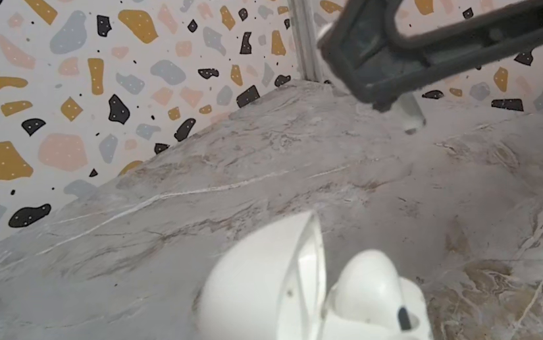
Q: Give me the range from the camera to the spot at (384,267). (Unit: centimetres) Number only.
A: 8.7
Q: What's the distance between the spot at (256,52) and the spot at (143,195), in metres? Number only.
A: 0.375
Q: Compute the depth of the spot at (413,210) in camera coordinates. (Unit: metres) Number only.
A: 0.499
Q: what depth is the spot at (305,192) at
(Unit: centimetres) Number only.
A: 58.1
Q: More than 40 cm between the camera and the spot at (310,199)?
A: Yes.
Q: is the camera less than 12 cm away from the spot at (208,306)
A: Yes.
